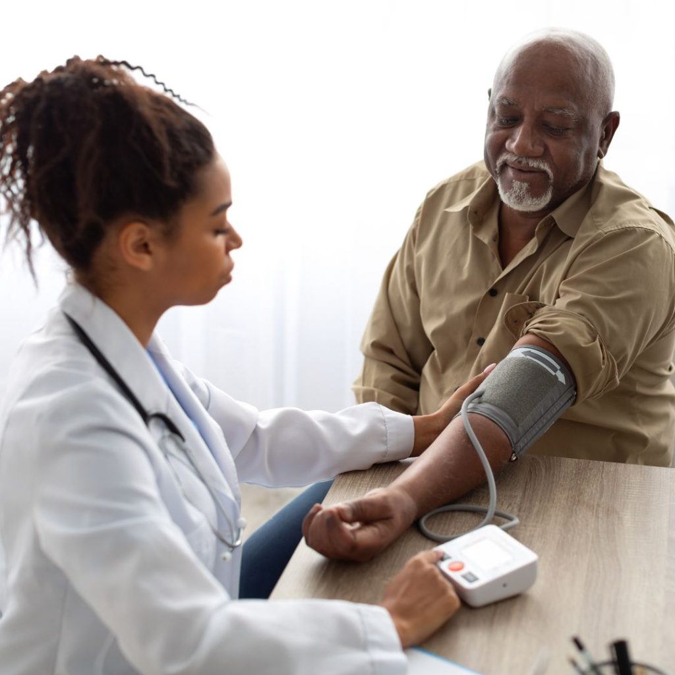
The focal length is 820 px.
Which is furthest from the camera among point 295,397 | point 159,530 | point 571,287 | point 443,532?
point 295,397

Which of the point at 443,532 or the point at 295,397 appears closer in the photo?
the point at 443,532

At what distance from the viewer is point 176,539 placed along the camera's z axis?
2.64 ft

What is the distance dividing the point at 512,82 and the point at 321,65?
855mm

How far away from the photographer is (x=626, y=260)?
4.62 ft

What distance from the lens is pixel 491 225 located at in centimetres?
166

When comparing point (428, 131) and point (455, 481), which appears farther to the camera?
point (428, 131)

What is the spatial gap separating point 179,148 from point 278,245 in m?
1.52

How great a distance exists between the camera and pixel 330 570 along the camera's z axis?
1.00 m

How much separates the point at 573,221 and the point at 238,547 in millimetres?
879

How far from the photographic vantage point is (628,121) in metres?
2.02

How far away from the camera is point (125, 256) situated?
36.4 inches

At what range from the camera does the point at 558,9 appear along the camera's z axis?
1.99 metres

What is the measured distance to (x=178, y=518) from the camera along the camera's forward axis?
96cm

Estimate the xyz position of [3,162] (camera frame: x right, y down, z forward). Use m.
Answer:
(-0.37, -0.20, 0.92)

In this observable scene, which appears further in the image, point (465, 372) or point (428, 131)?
point (428, 131)

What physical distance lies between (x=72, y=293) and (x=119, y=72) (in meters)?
0.26

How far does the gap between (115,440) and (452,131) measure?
1582 millimetres

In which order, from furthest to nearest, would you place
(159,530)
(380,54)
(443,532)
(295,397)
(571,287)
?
(295,397) > (380,54) > (571,287) > (443,532) > (159,530)

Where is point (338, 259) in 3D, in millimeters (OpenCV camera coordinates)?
(3, -230, 2420)

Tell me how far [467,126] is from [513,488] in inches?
48.7

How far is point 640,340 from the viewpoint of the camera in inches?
55.4

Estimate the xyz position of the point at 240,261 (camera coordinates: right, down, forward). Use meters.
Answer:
(-0.29, -0.23, 2.48)
